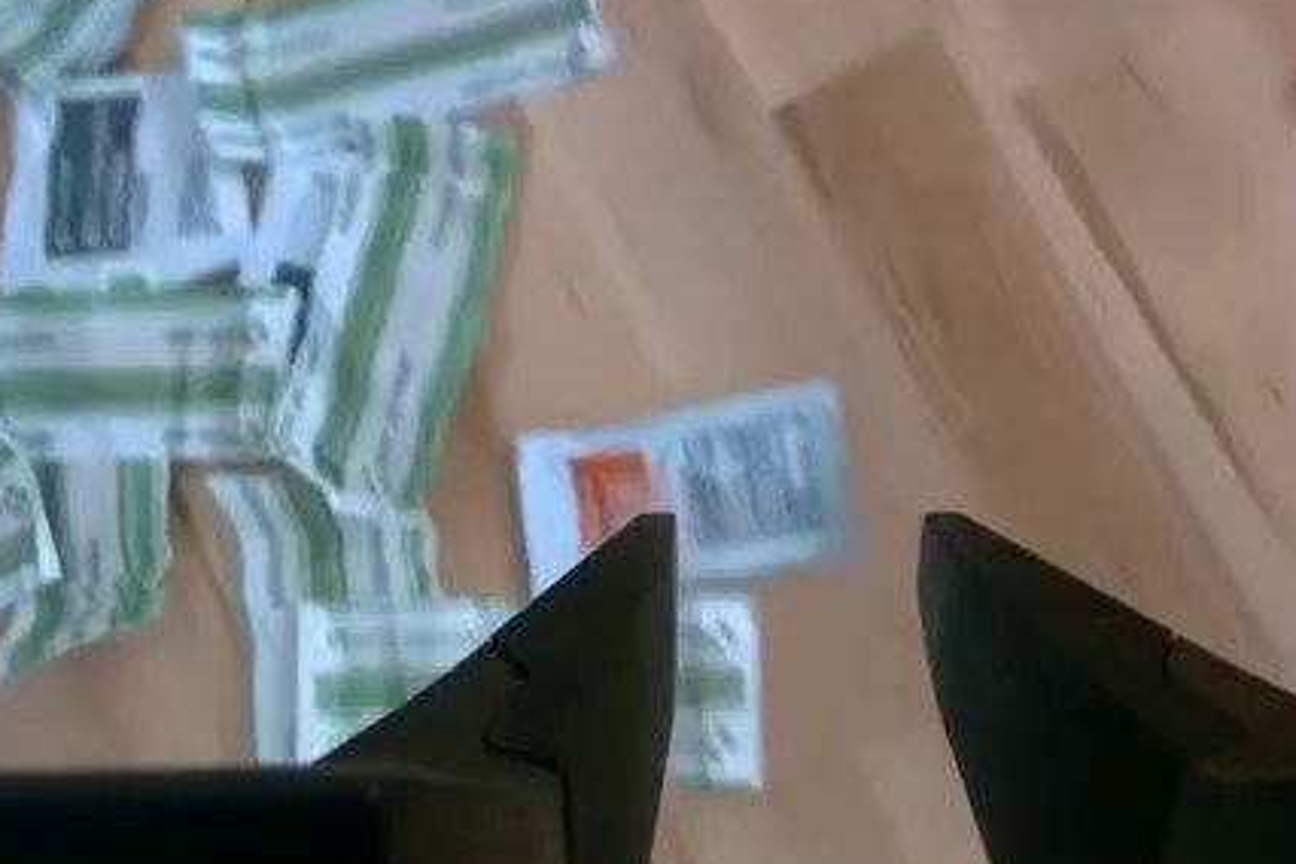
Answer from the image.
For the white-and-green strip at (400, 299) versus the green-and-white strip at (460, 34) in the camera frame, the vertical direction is down.
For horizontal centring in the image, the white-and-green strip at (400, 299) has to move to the right.
